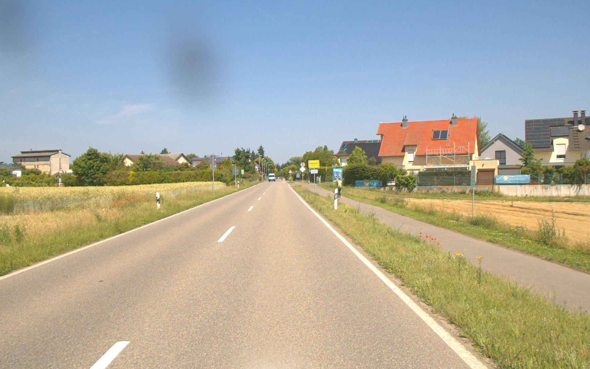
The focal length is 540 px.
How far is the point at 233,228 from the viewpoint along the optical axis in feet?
53.0

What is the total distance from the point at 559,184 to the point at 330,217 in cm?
5629

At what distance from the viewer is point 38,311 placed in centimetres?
641

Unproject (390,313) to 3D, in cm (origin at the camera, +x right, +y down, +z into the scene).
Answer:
(107, 137, 611)

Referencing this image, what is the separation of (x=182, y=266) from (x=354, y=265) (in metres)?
2.96

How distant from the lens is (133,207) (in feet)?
79.8

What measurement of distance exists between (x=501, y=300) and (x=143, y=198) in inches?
1009

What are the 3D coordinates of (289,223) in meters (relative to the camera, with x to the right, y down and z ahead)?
(-0.19, 1.21, 17.58)

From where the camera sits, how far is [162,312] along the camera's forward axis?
6112 millimetres

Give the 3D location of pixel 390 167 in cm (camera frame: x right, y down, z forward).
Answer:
(1300, -227, 7425)

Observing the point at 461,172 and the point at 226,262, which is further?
the point at 461,172

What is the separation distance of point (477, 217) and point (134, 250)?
565 inches

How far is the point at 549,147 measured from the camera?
252ft

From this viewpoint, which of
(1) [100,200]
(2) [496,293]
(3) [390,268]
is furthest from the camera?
(1) [100,200]

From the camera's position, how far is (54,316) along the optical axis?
6049mm

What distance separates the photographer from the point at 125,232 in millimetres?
15963

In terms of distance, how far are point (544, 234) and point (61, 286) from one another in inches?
546

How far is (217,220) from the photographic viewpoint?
1909cm

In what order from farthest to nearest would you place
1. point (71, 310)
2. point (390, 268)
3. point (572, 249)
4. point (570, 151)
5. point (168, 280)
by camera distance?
point (570, 151), point (572, 249), point (390, 268), point (168, 280), point (71, 310)

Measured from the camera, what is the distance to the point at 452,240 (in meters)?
16.9

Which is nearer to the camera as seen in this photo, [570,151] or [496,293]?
[496,293]

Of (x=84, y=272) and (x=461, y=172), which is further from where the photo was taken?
(x=461, y=172)

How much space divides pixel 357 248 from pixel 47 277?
6014 mm
